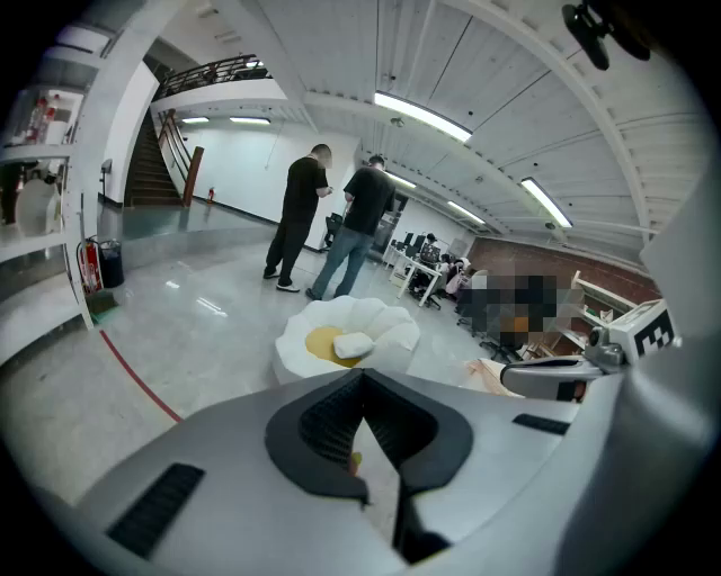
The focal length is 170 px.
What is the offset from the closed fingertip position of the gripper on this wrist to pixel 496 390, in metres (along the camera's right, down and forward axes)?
(0.973, 0.696, 0.820)

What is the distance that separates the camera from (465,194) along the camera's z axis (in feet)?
11.91

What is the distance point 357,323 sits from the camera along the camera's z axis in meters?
1.19

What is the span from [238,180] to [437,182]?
5.11m

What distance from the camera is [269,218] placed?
3.63 m

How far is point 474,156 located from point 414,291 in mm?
2872

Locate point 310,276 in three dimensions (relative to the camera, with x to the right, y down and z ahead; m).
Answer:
(-0.761, -0.181, 2.492)

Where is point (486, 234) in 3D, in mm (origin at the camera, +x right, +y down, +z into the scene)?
(4329, -1865, 4980)

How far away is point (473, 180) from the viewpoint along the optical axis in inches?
111.20

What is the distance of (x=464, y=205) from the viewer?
398.7 centimetres

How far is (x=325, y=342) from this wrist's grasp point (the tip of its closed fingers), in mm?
953

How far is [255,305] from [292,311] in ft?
1.12

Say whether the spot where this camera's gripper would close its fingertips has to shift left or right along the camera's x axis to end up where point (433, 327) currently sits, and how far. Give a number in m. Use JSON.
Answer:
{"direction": "right", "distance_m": 1.113}

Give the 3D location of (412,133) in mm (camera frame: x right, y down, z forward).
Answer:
(853, -2559, 2161)

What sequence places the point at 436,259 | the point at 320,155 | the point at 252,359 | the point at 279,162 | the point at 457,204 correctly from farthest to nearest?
the point at 457,204 > the point at 279,162 > the point at 436,259 > the point at 320,155 > the point at 252,359

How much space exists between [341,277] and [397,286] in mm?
1458

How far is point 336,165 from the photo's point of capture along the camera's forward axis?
10.701ft

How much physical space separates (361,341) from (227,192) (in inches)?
198.54

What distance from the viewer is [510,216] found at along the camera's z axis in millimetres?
3259

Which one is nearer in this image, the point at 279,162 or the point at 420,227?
the point at 279,162

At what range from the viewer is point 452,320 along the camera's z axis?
3.23 m

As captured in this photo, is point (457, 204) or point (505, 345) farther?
point (457, 204)

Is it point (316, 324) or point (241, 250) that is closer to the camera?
point (316, 324)

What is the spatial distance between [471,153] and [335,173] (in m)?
2.71

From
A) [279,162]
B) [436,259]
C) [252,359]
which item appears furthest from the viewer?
[279,162]

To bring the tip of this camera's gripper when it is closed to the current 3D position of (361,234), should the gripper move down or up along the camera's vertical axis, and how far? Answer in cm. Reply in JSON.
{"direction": "up", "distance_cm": 59.6}

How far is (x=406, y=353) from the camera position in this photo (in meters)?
0.79
